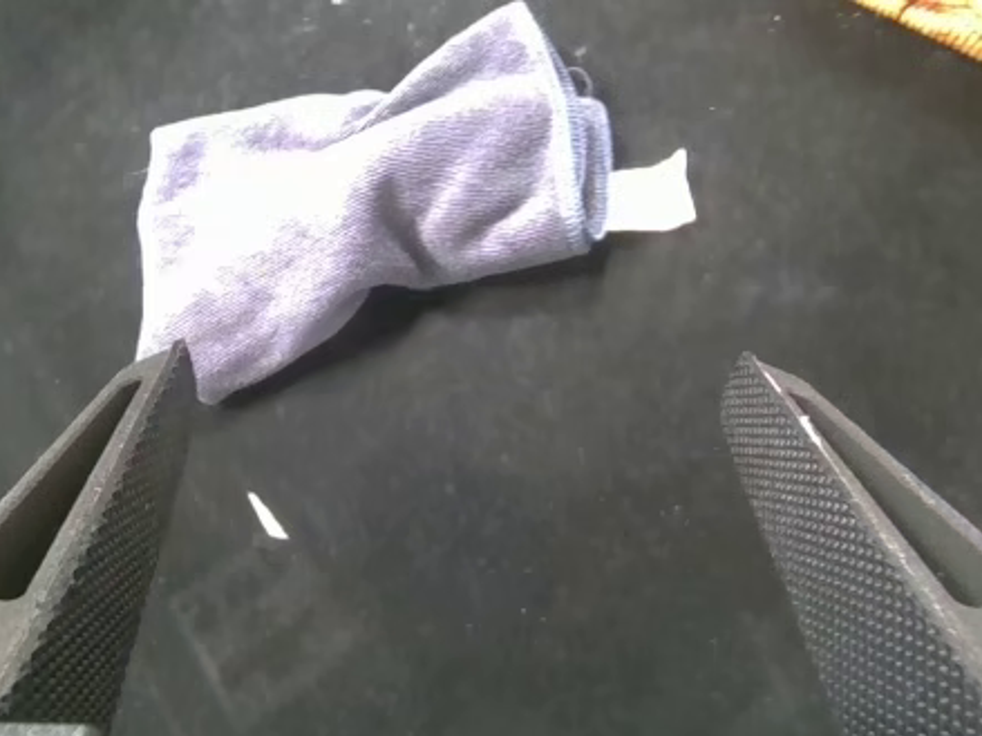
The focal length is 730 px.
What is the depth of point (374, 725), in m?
0.213
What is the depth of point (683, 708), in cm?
19.3
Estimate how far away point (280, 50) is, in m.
0.320
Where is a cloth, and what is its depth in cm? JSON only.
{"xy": [363, 191], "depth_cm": 23.1}
